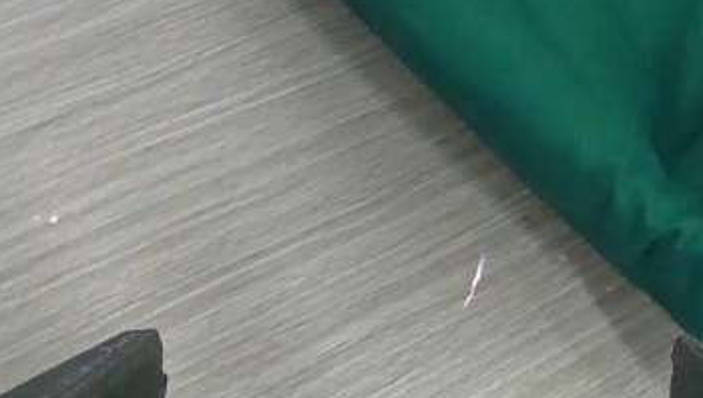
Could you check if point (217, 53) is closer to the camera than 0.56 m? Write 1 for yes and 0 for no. 1
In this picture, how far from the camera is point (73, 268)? Approx. 35.5 cm
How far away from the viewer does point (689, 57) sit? Approx. 37.5 cm
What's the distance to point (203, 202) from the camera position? Approx. 37.1 cm
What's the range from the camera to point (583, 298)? Approx. 37.3 cm
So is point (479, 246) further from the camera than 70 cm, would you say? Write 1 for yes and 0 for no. 0
